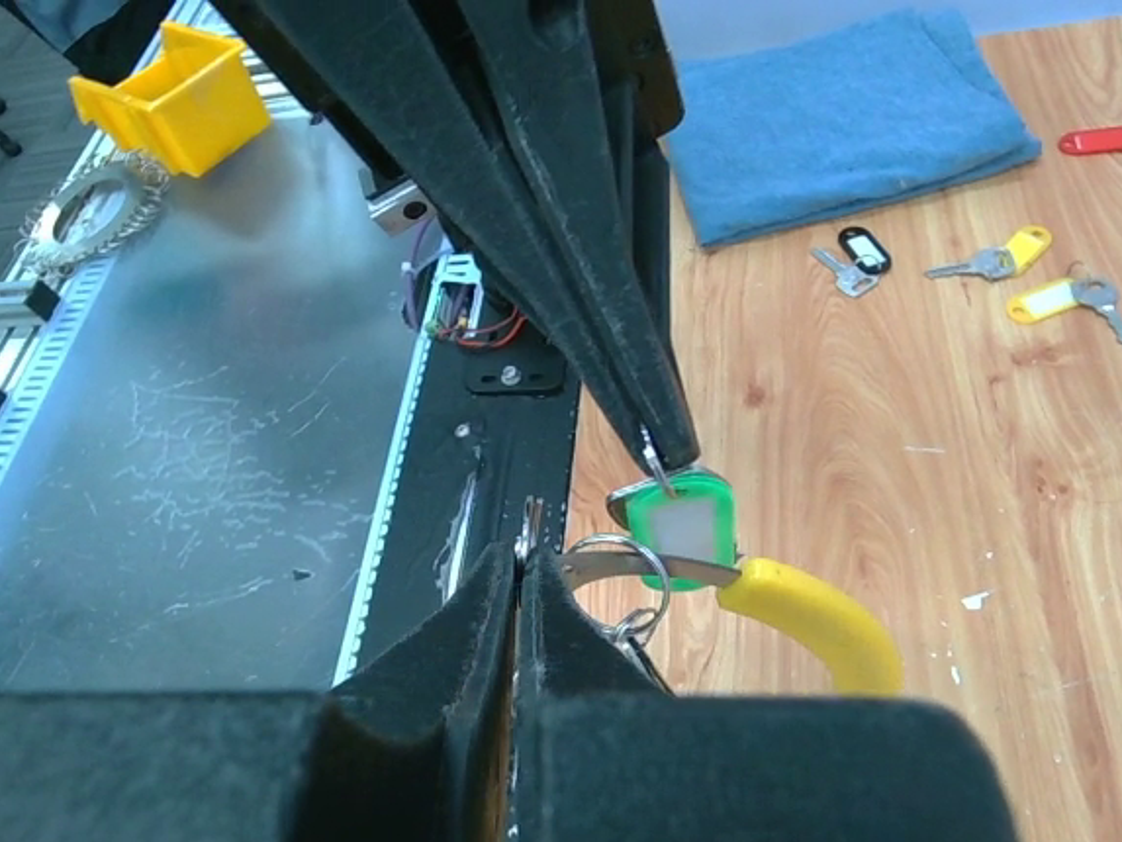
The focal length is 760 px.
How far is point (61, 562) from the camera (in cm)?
54.6
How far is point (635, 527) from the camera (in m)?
0.15
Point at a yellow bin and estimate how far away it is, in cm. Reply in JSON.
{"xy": [192, 106], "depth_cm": 69.7}
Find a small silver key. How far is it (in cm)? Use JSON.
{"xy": [1093, 292], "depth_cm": 47.0}
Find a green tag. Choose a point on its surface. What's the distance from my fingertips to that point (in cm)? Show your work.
Where the fingertips would meet: at (520, 565), depth ≈ 14.9 cm
Green tag: at (688, 523), depth ≈ 15.0 cm
Ahead = object depth - fingertip depth = 15.0 - 14.9 = 0.1 cm
Right of the fingertips ≈ 3.3 cm
Down from the fingertips ≈ -0.8 cm
Total distance = sqrt(ahead^2 + right^2 + down^2) = sqrt(0.1^2 + 3.3^2 + (-0.8)^2) = 3.4 cm
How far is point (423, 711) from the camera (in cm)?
7.2
